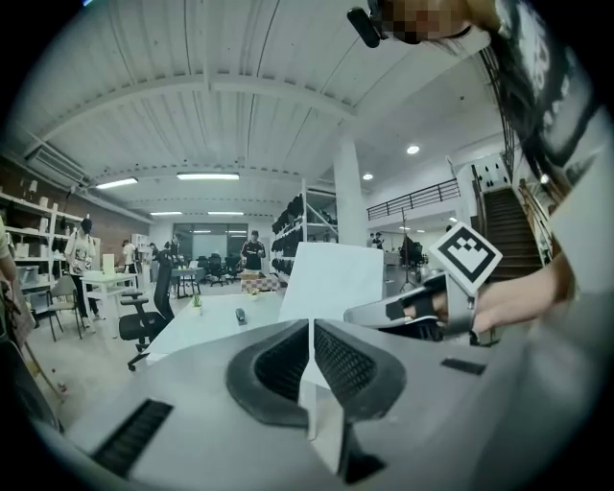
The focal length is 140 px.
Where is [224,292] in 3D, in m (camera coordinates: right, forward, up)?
(-2.469, 3.846, -1.344)

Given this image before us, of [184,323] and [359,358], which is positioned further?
[184,323]

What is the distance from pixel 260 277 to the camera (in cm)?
254.0

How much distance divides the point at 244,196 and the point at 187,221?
2768 mm

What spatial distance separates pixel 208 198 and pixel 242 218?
1.634m

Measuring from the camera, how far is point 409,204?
19.011ft

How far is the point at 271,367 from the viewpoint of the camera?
63 mm

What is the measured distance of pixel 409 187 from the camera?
18.199 feet

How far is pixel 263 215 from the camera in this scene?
19.297 feet

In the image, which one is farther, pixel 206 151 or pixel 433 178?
pixel 433 178

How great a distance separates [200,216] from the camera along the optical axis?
487.9cm

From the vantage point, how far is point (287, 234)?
221.7 cm

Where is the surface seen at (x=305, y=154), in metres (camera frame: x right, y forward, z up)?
(-0.047, 2.551, 1.817)

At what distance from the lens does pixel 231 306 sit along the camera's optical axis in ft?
2.622

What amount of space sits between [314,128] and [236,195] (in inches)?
130.92

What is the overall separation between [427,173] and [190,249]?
1021.4 cm

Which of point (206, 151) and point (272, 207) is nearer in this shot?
point (206, 151)

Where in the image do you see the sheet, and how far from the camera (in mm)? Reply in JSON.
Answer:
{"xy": [332, 278], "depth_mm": 208}
